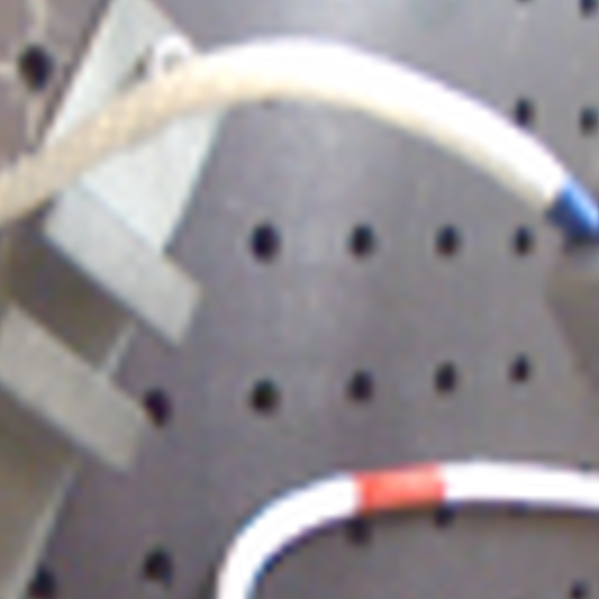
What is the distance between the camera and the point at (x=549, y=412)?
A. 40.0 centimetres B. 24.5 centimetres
B
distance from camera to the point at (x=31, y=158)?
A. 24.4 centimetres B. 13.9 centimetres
B
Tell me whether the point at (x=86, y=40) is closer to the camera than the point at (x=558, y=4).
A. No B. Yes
B
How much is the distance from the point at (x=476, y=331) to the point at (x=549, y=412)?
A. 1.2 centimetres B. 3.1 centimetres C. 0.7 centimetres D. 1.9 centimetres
B
